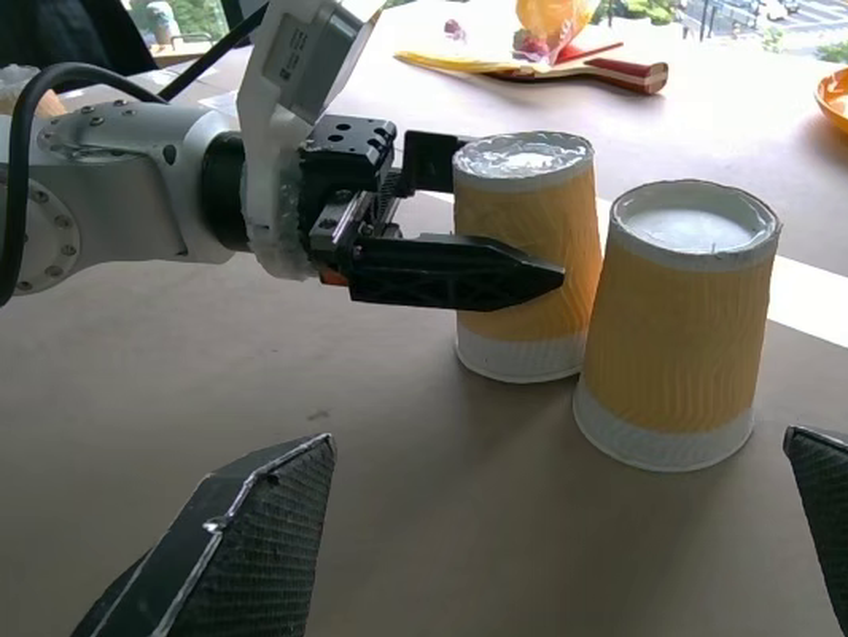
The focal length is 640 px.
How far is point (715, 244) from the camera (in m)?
0.20
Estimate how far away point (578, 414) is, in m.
0.25
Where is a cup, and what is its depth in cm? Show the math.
Location: (665, 389)
Edges: (651, 470), (708, 183)
Span in the image = √((708 - 651)² + (470 - 183)²) = 293 px
True span ≈ 10.1 cm
Distance from the camera = focal length × true span / span in the image = 640 × 10.1 / 293 = 22.1 cm
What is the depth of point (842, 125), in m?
0.46
